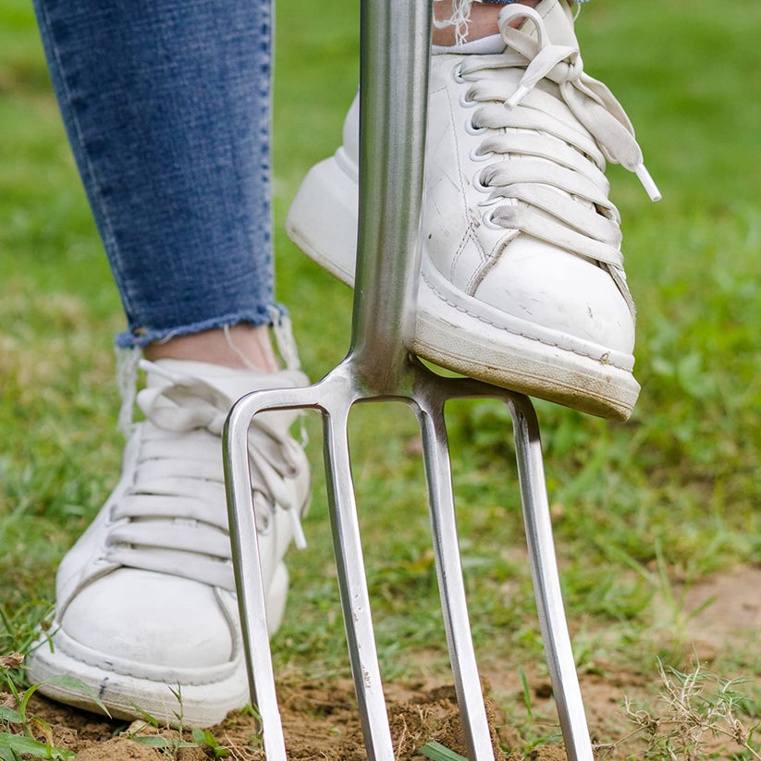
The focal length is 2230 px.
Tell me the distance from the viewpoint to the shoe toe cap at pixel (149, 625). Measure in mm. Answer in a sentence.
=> The distance between the lens and the shoe toe cap at pixel (149, 625) is 1131 millimetres.
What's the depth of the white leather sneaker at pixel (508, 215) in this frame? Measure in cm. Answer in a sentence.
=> The estimated depth of the white leather sneaker at pixel (508, 215) from the camera is 105.5 centimetres.
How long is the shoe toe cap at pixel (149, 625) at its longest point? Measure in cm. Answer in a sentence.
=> Measured along its longest side, the shoe toe cap at pixel (149, 625) is about 8.8 centimetres.
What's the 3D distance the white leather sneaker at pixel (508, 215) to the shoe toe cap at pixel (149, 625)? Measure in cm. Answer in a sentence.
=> The direct distance between the white leather sneaker at pixel (508, 215) and the shoe toe cap at pixel (149, 625) works out to 28.1 centimetres.
